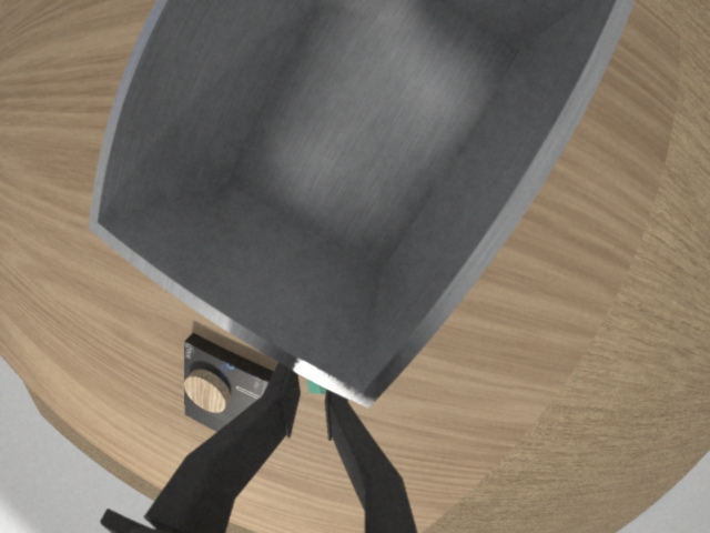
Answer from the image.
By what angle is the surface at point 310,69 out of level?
about 0 deg

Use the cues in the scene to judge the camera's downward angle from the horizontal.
about 68 deg

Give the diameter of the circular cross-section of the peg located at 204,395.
about 3.3 cm

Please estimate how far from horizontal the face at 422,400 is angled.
about 0 deg

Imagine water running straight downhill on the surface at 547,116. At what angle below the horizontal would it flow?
about 90 deg

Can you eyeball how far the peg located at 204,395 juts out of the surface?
about 0.8 cm

